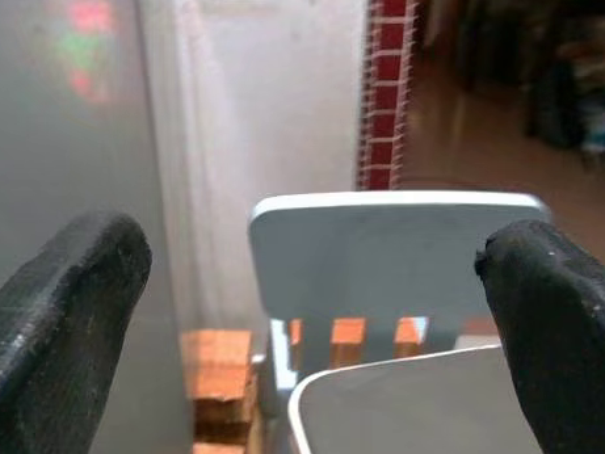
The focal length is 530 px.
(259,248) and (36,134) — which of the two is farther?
(259,248)

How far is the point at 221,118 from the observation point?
2.959ft

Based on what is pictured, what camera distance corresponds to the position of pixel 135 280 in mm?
96

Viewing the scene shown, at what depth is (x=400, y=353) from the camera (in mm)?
737

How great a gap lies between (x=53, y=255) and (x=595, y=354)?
0.247 feet

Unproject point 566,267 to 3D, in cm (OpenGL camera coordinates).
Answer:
(3.9, -0.6, -8.1)

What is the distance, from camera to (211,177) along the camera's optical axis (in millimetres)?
948

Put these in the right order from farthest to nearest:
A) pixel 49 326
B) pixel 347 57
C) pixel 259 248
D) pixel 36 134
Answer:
pixel 347 57
pixel 259 248
pixel 36 134
pixel 49 326

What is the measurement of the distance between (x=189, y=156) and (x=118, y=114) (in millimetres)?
448

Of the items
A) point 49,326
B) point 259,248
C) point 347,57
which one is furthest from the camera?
point 347,57

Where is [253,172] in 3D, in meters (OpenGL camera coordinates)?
(-0.088, 0.098, -0.945)

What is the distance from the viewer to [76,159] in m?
0.457

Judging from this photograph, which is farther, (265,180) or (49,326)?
(265,180)

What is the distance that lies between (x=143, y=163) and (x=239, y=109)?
403 millimetres

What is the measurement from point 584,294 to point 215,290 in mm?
1012

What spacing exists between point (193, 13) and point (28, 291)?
850 mm

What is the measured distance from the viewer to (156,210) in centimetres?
54.8

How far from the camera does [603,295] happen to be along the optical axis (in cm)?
7.4

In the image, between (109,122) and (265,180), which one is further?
(265,180)

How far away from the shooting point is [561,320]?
3.10 inches

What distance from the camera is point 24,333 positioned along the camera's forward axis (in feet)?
0.198

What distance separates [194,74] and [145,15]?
1.209ft

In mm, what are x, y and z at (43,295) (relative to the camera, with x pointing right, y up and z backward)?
(-33, -9, -66)
